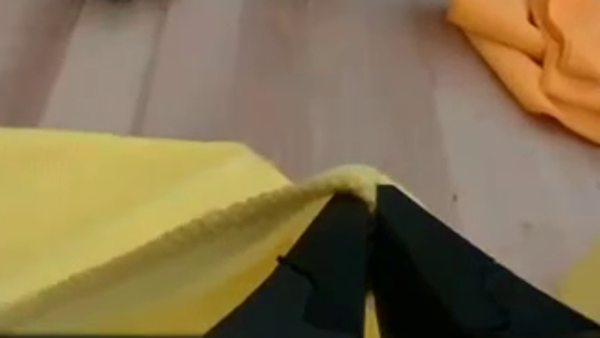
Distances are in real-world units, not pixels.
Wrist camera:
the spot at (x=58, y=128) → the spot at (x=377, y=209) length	0.231 metres
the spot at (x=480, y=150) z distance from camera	0.399 metres
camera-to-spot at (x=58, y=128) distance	0.287 metres
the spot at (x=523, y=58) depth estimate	0.452 metres
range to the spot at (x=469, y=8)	0.445 metres
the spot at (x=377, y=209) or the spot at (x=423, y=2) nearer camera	the spot at (x=377, y=209)
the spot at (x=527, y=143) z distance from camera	0.425 metres
